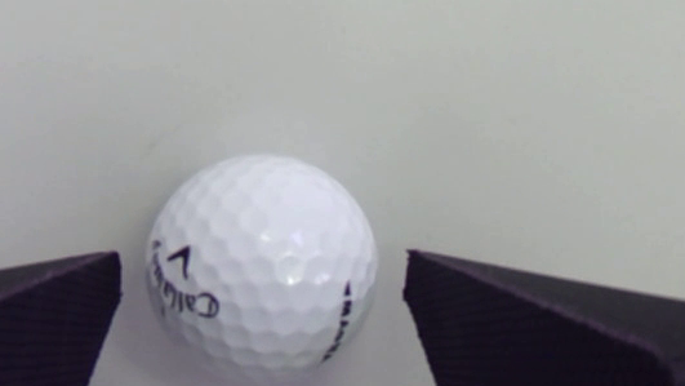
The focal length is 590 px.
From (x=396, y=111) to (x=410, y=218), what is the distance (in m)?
0.025

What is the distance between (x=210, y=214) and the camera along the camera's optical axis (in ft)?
0.305

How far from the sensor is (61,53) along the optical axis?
0.113 m

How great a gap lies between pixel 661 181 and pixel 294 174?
101mm

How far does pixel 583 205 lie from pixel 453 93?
46 mm

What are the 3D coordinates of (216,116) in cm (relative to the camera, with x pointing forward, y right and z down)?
(12.1, -2.7, -1.6)

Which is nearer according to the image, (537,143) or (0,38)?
(0,38)

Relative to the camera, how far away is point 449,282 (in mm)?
103

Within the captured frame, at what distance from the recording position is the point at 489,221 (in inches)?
5.35

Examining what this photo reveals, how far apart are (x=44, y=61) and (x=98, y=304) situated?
0.177ft

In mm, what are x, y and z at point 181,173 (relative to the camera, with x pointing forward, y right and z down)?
(124, -35, -4)

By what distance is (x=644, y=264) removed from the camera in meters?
0.146

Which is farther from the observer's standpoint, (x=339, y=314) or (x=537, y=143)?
(x=537, y=143)

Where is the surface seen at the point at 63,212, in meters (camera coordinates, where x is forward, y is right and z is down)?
(0.124, -0.063, 0.006)

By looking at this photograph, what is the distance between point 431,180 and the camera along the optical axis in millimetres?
131

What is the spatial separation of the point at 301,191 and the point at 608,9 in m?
0.085

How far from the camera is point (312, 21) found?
0.384 ft

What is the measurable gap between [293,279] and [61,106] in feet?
0.221

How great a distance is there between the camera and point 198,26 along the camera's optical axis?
0.115 meters

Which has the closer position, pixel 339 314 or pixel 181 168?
pixel 339 314

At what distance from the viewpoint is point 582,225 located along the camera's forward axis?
0.459 feet
